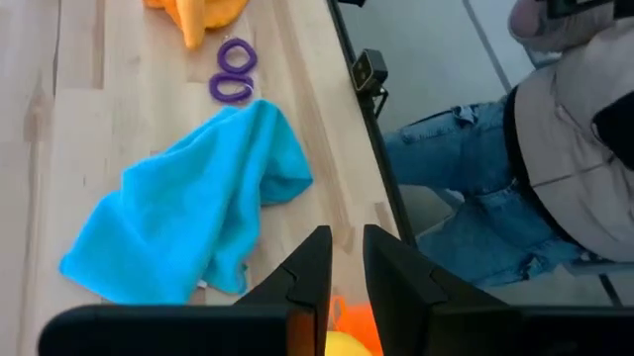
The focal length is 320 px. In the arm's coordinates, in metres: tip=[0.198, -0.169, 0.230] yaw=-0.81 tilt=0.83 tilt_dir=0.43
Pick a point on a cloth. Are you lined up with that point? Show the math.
Cloth: pixel (170, 232)
Spot straight below the gripper: (250, 295)
Error right in the picture ≈ -0.078 m
Error up in the picture ≈ 0.048 m
Picture right, in the arm's axes = (cos(yaw), sin(yaw)) = (cos(-0.81), sin(-0.81)) = (0.689, -0.724)
Picture up, in the arm's axes = (-sin(yaw), cos(yaw)) = (0.724, 0.689)
Move = error right × picture right + error up × picture up = -0.078 × (0.689, -0.724) + 0.048 × (0.724, 0.689) = (-0.019, 0.090) m
New position = tip + move = (0.198, -0.169) + (-0.019, 0.090) = (0.179, -0.079) m
Length of the move = √((-0.019)² + 0.090²) = 0.092 m
Lined up (within 0.02 m)? 0.092 ≥ 0.02, so no
